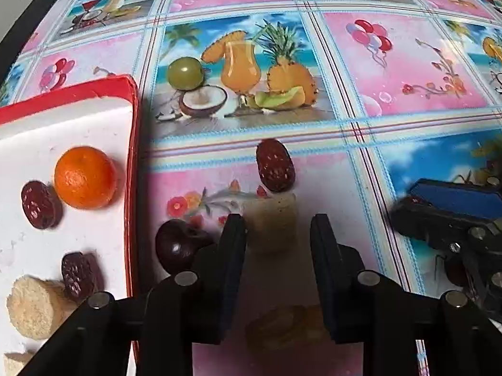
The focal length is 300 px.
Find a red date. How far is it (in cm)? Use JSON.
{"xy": [275, 165], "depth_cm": 15.2}
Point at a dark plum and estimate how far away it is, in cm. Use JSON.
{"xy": [178, 245], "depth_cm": 12.1}
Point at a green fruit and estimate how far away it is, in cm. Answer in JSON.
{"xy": [184, 73], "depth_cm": 18.8}
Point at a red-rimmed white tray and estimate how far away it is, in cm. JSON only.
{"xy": [49, 116], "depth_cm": 16.9}
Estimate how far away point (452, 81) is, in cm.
22.0
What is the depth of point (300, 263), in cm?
14.0
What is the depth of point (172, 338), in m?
0.055
